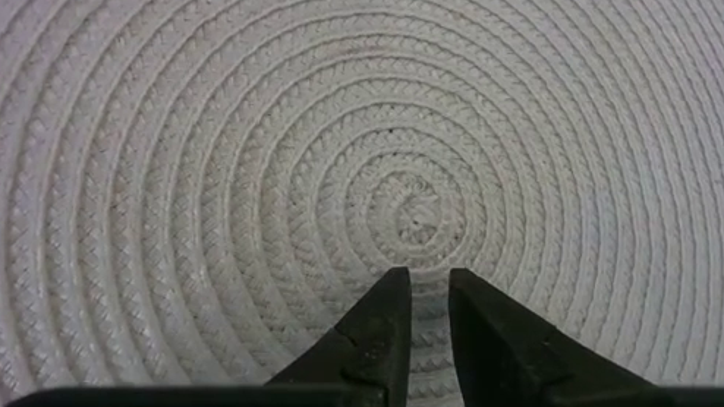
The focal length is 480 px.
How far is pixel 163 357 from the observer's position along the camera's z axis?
94 millimetres

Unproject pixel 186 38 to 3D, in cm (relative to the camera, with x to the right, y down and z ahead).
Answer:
(-3.7, -3.5, 10.1)

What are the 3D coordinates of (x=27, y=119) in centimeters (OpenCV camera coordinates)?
(-6.2, -1.6, 9.1)

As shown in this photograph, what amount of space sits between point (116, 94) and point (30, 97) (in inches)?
0.57

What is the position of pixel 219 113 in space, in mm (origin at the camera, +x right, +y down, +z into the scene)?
(-30, -19, 102)

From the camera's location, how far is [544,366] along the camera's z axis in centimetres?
6.1

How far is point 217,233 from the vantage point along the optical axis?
0.10 meters

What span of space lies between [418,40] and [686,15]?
87mm

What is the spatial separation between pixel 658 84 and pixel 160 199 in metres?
0.13

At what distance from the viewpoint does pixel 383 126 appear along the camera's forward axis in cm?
10.9

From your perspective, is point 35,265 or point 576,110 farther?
point 576,110

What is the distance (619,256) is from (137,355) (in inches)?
4.52

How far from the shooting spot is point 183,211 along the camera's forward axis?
9.8cm

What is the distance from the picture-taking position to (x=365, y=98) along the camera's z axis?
109mm

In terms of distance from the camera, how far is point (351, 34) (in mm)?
110

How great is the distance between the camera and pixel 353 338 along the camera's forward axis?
7.1cm

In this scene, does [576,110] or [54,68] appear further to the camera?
[576,110]

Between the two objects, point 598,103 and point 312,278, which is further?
point 598,103

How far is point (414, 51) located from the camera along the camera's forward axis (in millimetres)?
113

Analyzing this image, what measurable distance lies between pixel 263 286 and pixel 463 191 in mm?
50

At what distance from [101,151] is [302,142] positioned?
0.04 metres
